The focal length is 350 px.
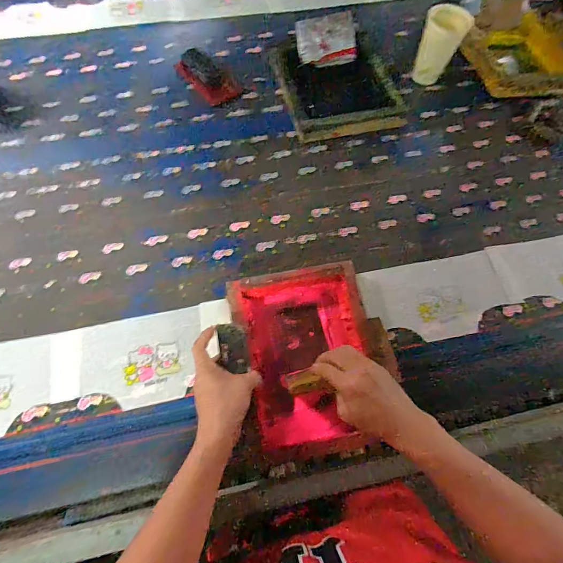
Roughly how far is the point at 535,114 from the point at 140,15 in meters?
0.967

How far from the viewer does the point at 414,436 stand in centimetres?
42.3

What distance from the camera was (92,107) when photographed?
764mm

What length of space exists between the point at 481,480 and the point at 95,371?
521 mm

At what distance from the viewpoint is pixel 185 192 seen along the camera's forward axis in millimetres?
671

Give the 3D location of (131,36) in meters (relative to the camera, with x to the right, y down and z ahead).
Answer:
(-0.371, -0.605, 0.863)

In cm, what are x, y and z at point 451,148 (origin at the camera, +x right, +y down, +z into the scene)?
(36.2, -28.2, 75.1)

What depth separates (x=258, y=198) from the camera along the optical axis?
677 millimetres

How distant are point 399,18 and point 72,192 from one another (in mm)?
840

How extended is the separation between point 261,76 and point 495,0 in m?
0.591

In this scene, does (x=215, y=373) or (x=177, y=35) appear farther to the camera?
(x=177, y=35)

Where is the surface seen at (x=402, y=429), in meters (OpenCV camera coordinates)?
(0.145, 0.177, 0.427)

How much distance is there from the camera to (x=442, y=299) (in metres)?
0.597

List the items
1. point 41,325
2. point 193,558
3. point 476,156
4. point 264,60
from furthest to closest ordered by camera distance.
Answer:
1. point 264,60
2. point 476,156
3. point 41,325
4. point 193,558

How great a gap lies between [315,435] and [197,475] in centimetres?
17.8

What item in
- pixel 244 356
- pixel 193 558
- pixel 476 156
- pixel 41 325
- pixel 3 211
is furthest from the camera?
pixel 476 156

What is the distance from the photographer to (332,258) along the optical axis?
0.613m

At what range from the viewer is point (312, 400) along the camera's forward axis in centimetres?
52.2

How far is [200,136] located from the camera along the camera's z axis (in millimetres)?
736

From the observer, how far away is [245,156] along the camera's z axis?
72.1cm

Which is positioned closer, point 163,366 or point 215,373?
point 215,373

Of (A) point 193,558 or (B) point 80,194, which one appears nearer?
(A) point 193,558

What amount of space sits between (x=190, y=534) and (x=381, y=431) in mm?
240
